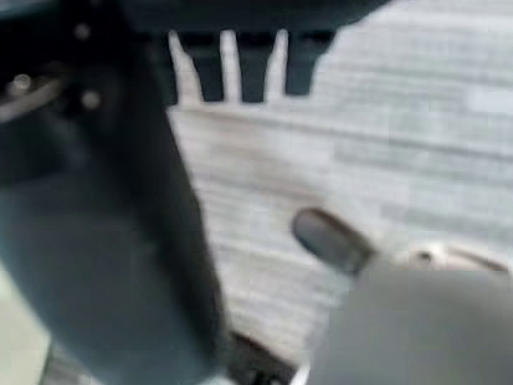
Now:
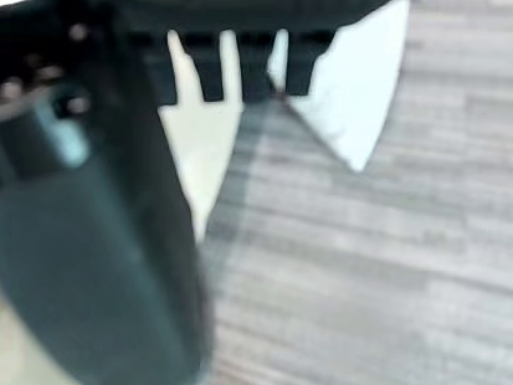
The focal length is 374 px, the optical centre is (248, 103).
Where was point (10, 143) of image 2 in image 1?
on the gripper
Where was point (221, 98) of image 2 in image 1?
on the gripper
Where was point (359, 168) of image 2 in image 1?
out of view
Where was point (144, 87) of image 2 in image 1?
on the gripper
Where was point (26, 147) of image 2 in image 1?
on the gripper
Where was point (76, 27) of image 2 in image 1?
on the gripper
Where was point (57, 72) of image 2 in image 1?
on the gripper
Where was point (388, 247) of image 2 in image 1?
out of view
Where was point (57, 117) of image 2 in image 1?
on the gripper
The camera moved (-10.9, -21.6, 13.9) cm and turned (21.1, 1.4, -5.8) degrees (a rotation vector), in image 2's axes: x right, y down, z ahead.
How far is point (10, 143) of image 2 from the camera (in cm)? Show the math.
Match in image 1: it moves with the camera, so can't triangulate
Depth ≈ 6.6 cm
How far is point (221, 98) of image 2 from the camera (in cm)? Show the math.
Match in image 1: it moves with the camera, so can't triangulate
Depth ≈ 13.2 cm
